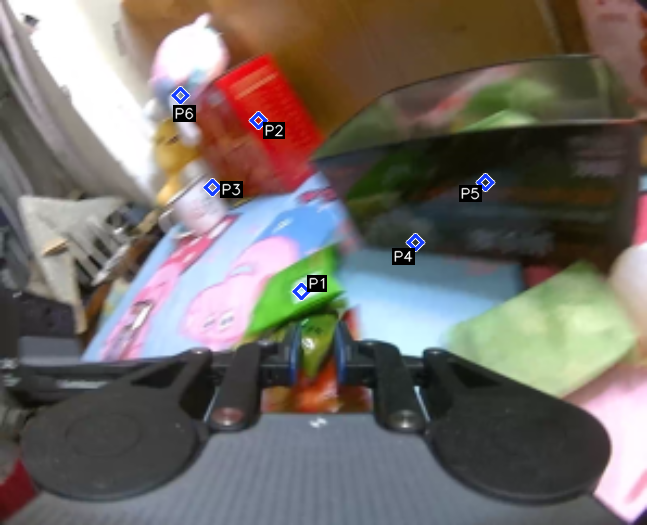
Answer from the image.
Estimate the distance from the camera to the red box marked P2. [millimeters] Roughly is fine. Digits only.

374

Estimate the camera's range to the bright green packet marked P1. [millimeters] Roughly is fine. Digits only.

159

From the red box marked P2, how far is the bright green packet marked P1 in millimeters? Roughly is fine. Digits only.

306

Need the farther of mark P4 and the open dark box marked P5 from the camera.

mark P4

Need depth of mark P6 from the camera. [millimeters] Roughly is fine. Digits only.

373

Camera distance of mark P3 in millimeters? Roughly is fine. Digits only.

520

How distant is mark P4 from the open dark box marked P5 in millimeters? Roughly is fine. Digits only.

74

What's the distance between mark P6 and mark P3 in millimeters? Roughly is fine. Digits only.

187

